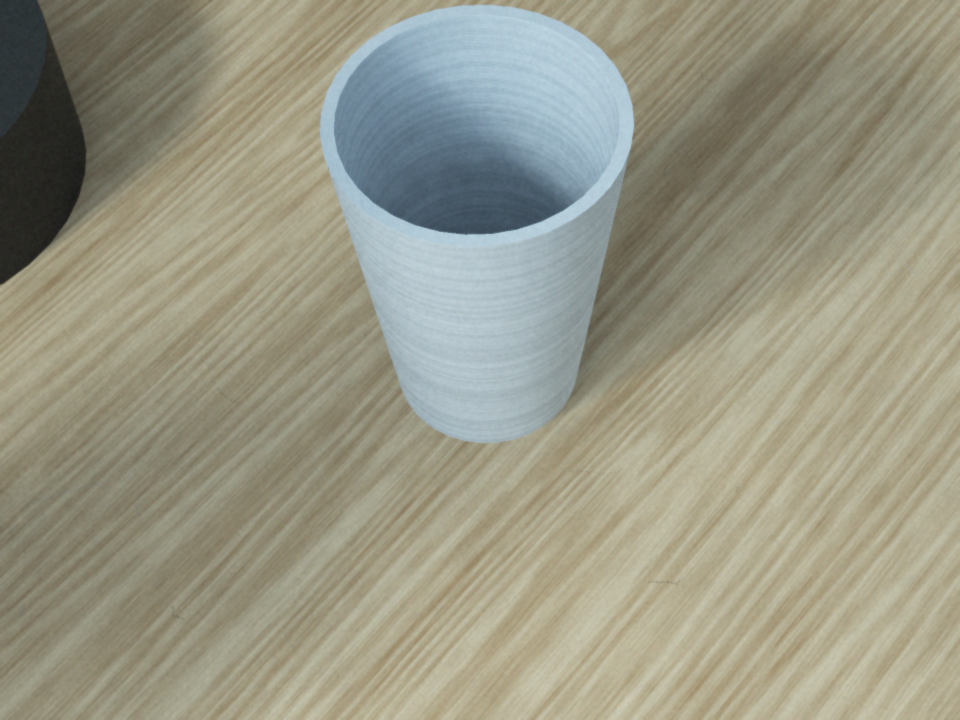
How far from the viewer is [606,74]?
0.378 m

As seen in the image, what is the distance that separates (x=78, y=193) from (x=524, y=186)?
140 millimetres

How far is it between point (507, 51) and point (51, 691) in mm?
186

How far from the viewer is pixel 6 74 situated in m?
0.452

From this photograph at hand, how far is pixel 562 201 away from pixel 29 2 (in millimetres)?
160

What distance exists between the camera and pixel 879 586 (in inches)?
16.48

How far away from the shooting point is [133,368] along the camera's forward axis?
0.459m

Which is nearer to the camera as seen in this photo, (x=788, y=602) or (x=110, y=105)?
(x=788, y=602)

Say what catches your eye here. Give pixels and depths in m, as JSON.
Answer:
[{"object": "cup", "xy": [474, 165], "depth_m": 0.426}]

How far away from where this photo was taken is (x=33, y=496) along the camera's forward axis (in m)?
0.438

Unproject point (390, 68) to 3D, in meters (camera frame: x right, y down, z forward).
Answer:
(-0.020, -0.067, 0.391)

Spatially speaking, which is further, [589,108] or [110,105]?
[110,105]

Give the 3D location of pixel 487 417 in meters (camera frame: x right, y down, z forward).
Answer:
(0.002, 0.014, 0.429)

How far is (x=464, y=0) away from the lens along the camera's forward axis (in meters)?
0.527

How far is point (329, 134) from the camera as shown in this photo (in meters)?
0.371

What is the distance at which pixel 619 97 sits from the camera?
1.227 feet

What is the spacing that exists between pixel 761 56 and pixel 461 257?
0.624 feet

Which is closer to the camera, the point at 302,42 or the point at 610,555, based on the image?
the point at 610,555
